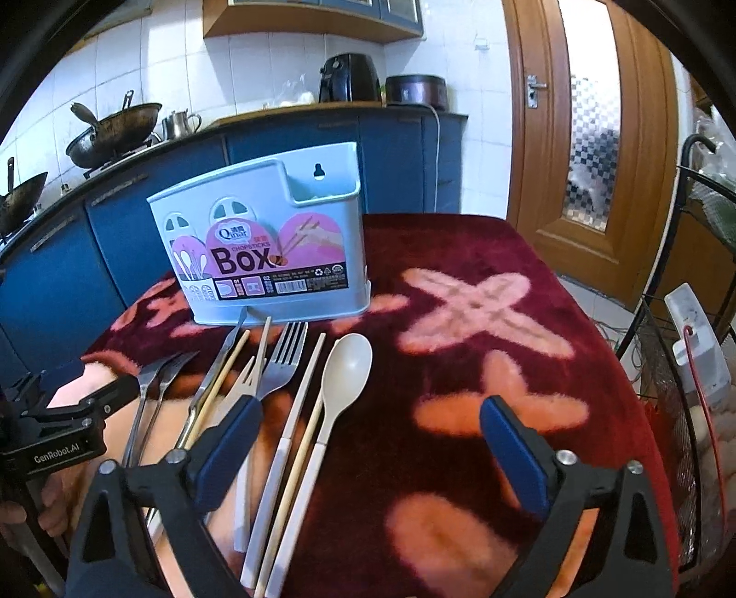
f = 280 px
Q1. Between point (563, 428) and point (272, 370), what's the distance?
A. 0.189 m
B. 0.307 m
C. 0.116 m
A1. A

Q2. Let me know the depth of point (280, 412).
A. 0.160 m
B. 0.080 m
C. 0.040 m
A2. A

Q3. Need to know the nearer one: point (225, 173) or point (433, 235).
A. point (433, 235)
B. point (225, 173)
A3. B

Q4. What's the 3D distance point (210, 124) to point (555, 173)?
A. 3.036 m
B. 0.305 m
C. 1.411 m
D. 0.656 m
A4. C

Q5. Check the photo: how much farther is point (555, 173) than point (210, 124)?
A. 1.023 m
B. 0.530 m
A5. B

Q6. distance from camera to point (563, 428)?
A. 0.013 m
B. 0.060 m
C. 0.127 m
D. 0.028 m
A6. C

